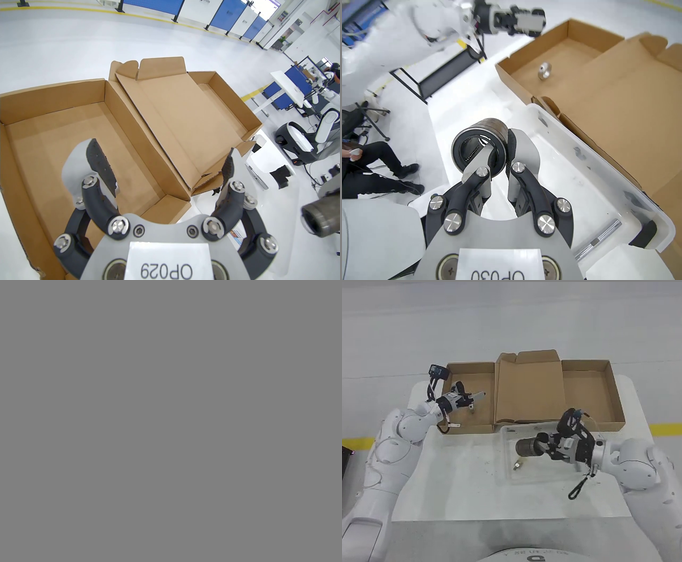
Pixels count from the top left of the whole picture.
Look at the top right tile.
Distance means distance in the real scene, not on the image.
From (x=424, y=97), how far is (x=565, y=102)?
4.224 ft

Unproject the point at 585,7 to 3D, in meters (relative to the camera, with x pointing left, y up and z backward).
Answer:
(-1.211, 1.924, -1.676)

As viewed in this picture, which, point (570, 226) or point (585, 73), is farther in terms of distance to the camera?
point (585, 73)

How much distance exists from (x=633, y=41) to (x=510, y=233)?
0.526 meters

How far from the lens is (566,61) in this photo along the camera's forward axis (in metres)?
0.433

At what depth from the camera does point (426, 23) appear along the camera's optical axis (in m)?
0.230

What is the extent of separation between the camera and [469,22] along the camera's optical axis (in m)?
0.233

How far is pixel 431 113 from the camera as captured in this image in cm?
54.2

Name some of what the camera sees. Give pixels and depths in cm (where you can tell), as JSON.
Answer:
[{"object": "black linear bearing", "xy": [491, 130], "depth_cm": 11.3}, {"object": "small metal ring", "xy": [544, 70]}, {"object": "slim metal pin", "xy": [598, 240], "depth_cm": 21.6}, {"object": "clear plastic tray", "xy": [597, 159]}]

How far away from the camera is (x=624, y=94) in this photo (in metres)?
0.269

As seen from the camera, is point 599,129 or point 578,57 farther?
point 578,57

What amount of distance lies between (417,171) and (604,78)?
1.564m

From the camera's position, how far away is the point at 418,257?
0.292 metres

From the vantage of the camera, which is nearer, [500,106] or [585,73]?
[585,73]

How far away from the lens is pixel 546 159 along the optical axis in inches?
12.37

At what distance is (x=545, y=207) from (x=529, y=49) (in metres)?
0.524

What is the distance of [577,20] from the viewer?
393 millimetres

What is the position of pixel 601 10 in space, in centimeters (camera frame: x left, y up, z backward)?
(-136.0, 175.8, -153.6)
